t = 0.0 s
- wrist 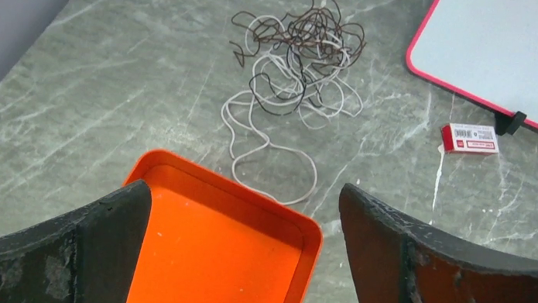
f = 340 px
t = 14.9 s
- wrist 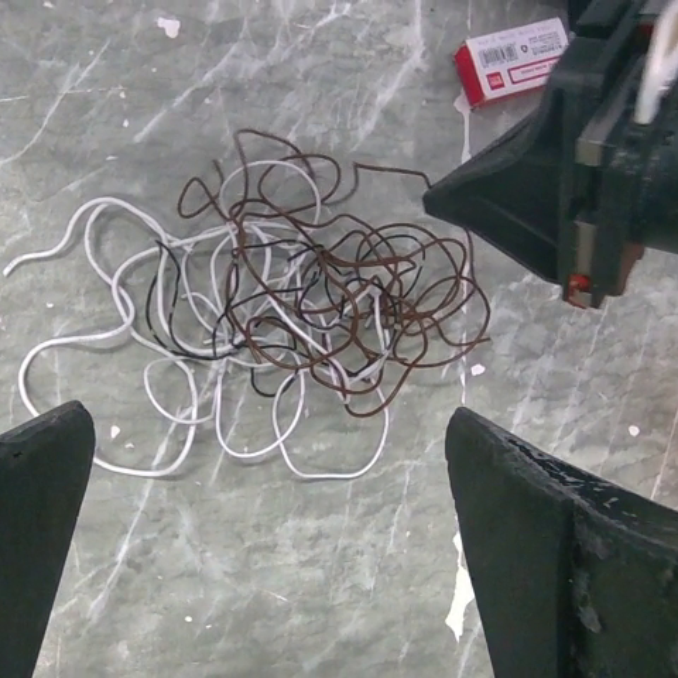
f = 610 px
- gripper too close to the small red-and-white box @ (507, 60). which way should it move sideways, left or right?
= left
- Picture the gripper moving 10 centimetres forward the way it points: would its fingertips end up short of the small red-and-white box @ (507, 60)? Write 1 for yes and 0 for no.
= 1
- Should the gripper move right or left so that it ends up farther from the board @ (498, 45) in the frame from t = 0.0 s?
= left
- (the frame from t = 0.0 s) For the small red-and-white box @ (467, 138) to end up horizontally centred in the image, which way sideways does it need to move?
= left
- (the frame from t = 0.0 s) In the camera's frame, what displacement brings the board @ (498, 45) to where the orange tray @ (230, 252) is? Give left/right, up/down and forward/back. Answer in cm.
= left 34, down 24, back 9
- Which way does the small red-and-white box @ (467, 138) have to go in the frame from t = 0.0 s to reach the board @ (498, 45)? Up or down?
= up
